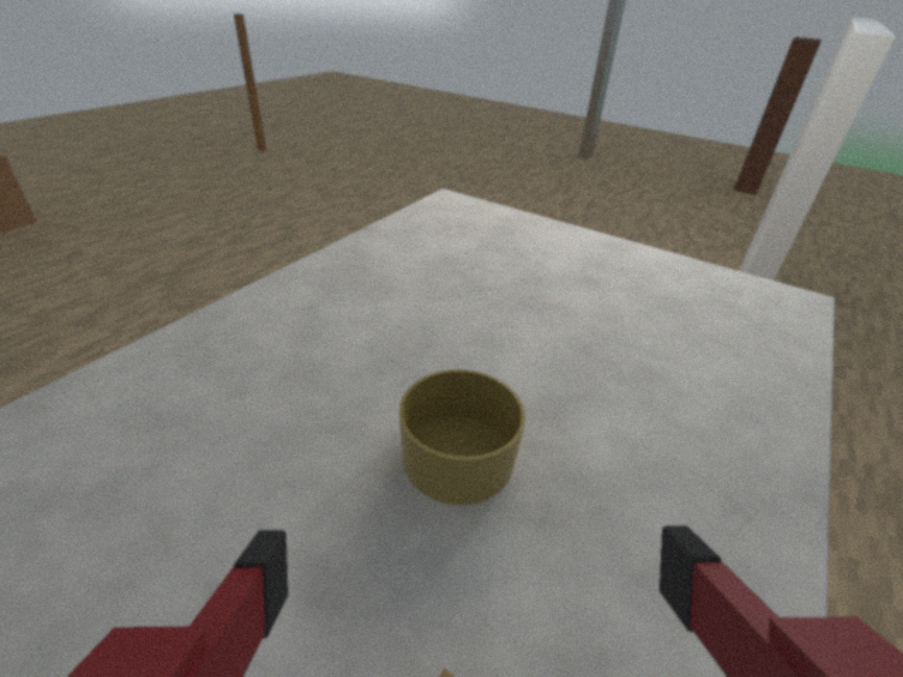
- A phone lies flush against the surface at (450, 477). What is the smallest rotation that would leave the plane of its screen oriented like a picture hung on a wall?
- 2°
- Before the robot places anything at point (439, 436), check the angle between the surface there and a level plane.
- 0°
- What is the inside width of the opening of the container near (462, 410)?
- 0.082 metres
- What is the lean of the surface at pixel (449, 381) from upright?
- 2°
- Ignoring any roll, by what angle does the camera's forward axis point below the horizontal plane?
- 37°
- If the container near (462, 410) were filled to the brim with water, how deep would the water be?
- 0.046 metres
